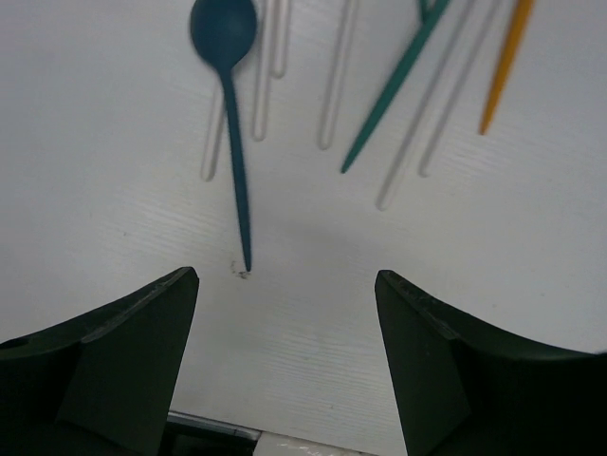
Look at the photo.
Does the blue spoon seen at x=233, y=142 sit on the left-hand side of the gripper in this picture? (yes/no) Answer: Yes
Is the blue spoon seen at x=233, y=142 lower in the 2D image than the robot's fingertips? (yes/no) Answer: No
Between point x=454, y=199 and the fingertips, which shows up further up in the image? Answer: Point x=454, y=199
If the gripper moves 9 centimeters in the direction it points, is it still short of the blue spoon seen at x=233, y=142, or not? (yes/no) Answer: Yes
